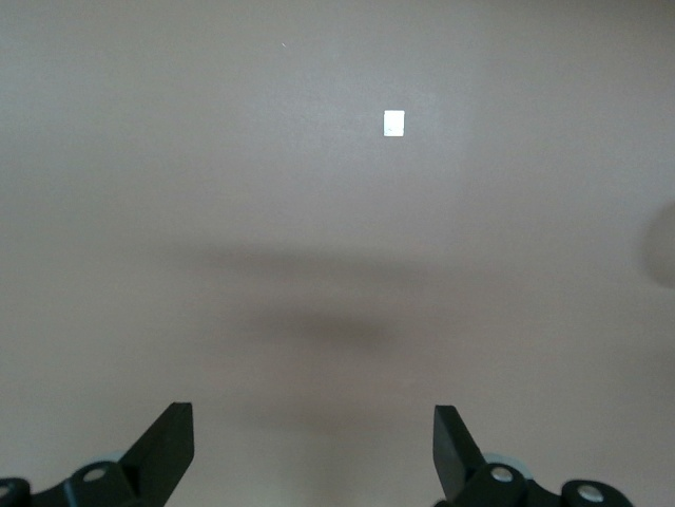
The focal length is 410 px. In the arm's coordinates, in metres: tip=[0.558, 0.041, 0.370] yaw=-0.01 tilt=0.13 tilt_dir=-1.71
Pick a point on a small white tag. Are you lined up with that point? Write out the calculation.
Small white tag: pixel (394, 118)
Spot straight below the gripper: (337, 242)
Offset right in the picture ≈ 0.072 m
Offset up in the picture ≈ 0.152 m
Picture right, in the arm's axes = (cos(yaw), sin(yaw)) = (cos(-0.01), sin(-0.01)) = (1.000, -0.010)
Picture up, in the arm's axes = (-sin(yaw), cos(yaw)) = (0.010, 1.000)
Move = offset right × picture right + offset up × picture up = 0.072 × (1.000, -0.010) + 0.152 × (0.010, 1.000) = (0.074, 0.151) m
New position = tip + move = (0.558, 0.041) + (0.074, 0.151) = (0.632, 0.192) m
Length of the move = √(0.074² + 0.151²) = 0.168 m
Lined up (within 0.02 m)? 0.168 ≥ 0.02, so no
